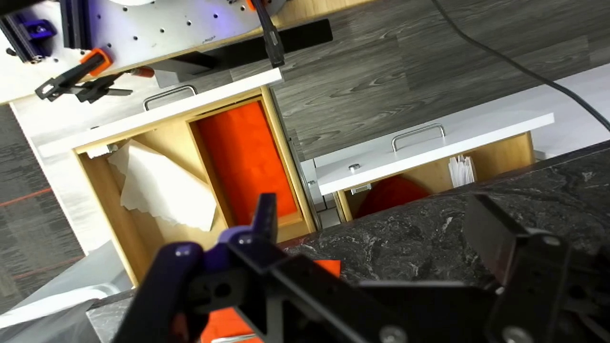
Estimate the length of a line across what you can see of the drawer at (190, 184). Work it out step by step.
True size ≈ 39.0 cm
Opposite edges: (104, 213), (289, 151)
Apparent size = sqrt((289 - 104)^2 + (213 - 151)^2) = 195 px
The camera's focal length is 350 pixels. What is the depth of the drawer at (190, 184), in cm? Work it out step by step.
Depth = focal length * true size / apparent size = 350 * 39.0 / 195 = 70.0 cm
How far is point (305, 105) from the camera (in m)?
1.436
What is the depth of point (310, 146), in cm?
148.4
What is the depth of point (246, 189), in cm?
73.2
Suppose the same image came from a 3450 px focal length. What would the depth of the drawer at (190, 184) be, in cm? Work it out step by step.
Depth = focal length * true size / apparent size = 3450 * 39.0 / 195 = 690.0 cm
